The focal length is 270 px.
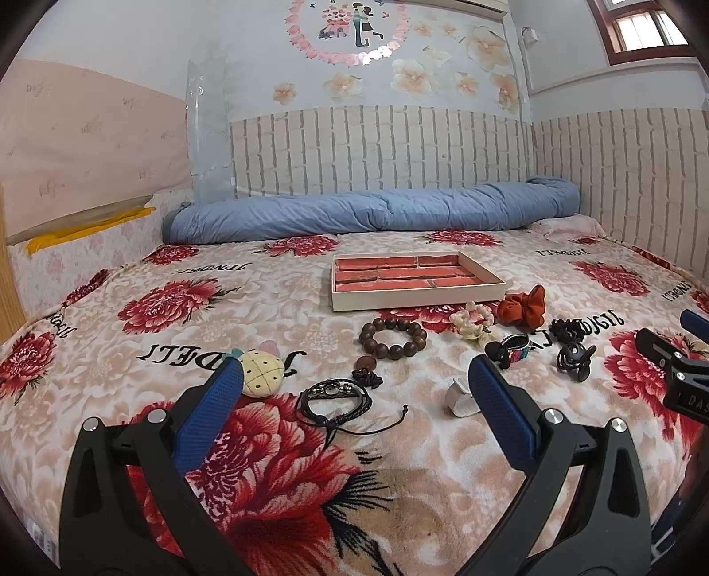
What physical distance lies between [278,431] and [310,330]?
20.2 cm

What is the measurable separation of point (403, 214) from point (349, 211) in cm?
21.2

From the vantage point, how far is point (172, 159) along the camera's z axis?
1.052 m

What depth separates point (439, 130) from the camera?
1.309 m

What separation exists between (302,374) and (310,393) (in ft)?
0.147

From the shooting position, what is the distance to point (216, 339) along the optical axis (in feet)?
1.279

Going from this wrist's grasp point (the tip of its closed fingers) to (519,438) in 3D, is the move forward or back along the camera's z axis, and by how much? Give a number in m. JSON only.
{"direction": "back", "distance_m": 0.067}

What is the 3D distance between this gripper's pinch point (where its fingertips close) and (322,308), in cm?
35.5

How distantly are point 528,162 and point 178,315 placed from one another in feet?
6.246

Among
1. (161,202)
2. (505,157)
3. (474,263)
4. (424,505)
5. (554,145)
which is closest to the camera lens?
(424,505)

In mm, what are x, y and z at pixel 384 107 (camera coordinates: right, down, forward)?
(165, -942, 1261)

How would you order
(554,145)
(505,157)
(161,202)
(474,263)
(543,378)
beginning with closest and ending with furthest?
(543,378) → (474,263) → (161,202) → (554,145) → (505,157)

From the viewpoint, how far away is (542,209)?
3.228 feet

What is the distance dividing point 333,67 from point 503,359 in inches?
61.63

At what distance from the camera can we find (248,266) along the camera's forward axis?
2.432 feet

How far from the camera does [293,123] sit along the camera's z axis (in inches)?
50.23

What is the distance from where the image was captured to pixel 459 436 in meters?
0.207

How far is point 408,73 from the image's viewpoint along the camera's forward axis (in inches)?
46.49

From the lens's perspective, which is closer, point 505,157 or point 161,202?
point 161,202

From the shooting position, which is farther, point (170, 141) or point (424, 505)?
point (170, 141)

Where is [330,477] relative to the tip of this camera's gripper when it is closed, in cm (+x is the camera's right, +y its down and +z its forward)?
(-1.8, 12.0, 4.6)

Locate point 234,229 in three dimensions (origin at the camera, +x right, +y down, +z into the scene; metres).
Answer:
(-0.489, -0.215, 1.029)

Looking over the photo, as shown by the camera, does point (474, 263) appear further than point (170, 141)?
No

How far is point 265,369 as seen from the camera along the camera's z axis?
27.5cm

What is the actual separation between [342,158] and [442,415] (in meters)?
1.382

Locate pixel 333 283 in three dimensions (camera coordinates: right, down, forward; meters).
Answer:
(-0.038, 0.003, 0.503)

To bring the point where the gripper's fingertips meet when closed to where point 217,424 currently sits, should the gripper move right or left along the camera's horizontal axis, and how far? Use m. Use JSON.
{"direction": "left", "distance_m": 0.050}
